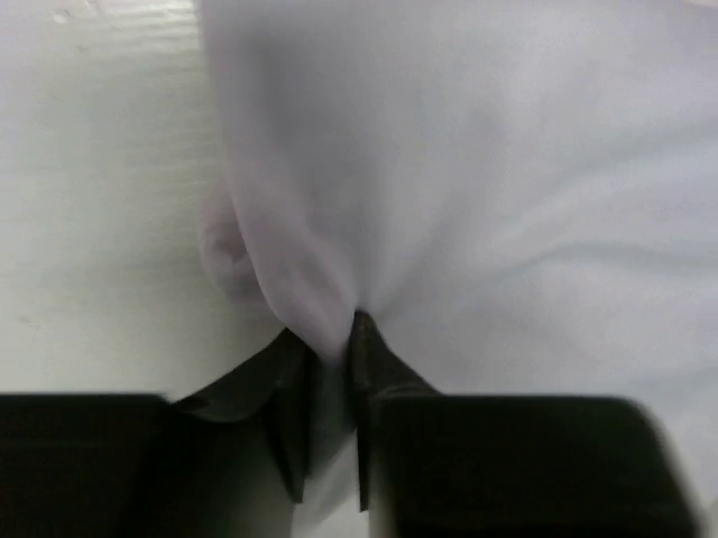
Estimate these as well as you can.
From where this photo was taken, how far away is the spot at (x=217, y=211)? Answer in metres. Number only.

0.125

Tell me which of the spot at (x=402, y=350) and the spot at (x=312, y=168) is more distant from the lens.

spot at (x=402, y=350)

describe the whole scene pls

Two dark gripper jaws at the bottom of the frame are pinching a pale, whitish fabric, which bunches up between the tips. The fabric spreads over the right side, and a light surface shows on the left. The image is fairly blurry.

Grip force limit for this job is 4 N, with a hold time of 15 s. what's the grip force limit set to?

The grip force limit is 4 N.

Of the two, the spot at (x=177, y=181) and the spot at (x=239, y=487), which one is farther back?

spot at (x=177, y=181)

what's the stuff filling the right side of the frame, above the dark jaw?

It's a piece of pale, whitish fabric with soft folds.

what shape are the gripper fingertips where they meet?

Tapered, narrowing to points

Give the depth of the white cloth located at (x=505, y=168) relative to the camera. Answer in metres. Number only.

0.126

